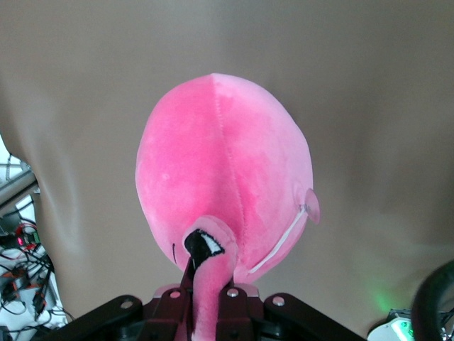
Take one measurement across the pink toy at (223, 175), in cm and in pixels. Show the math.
Physical span ≈ 14.2 cm
Edges: (188, 82), (262, 274)
Apparent span = √((262 − 188)² + (274 − 82)²) = 206 px
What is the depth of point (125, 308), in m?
0.106
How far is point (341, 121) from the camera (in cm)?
57.7
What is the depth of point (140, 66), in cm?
53.3
